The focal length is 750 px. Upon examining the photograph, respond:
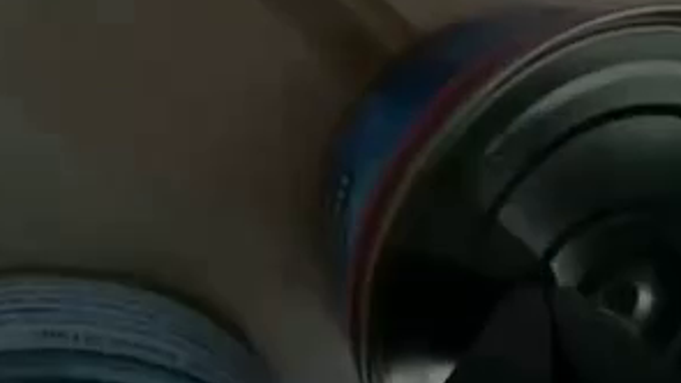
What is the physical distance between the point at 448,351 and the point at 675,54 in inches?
2.14

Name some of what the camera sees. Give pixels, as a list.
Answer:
- silver-lidded tin [594,229]

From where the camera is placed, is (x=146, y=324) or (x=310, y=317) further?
(x=310, y=317)

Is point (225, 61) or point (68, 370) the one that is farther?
point (225, 61)

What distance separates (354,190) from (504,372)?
0.05 metres

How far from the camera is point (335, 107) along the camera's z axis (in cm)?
12.4

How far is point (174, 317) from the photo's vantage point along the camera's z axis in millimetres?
118

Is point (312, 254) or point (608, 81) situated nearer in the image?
point (608, 81)

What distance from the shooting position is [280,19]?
0.387 feet

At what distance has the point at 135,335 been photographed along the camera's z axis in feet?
0.35

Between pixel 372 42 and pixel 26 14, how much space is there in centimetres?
4.9

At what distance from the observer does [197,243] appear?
0.411 feet

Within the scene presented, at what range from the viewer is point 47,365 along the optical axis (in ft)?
0.30

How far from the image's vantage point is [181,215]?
0.404 feet

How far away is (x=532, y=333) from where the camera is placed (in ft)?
0.28

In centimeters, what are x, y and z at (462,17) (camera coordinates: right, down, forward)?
(2.1, -2.9, 12.4)

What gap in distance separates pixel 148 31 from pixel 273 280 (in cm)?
4.4

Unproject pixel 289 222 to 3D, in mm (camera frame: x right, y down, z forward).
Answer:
(-8, 5, 127)
